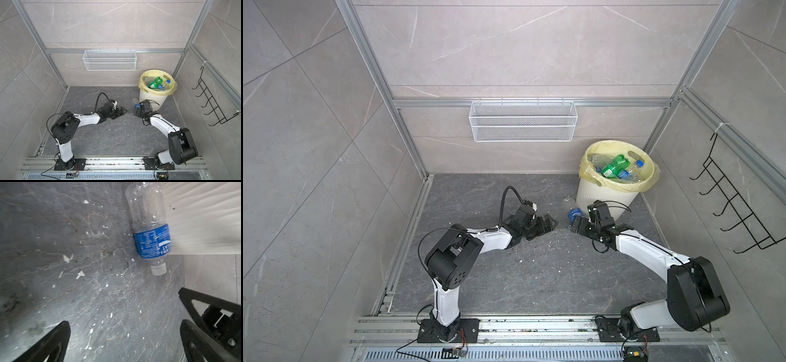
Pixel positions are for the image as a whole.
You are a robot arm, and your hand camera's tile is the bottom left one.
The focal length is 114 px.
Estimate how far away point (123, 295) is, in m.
0.201
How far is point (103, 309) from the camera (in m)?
0.168
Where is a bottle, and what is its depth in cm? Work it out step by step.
Location: (148, 220)
Edges: (132, 229), (166, 223)
Size in pixels = sqrt((166 - 132)^2 + (229 - 223)^2) = 35 px
Real size: about 5.9 cm
Distance from the camera = focal length * real size / size in pixels = 114 * 5.9 / 35 = 19.2 cm
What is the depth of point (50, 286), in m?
0.118
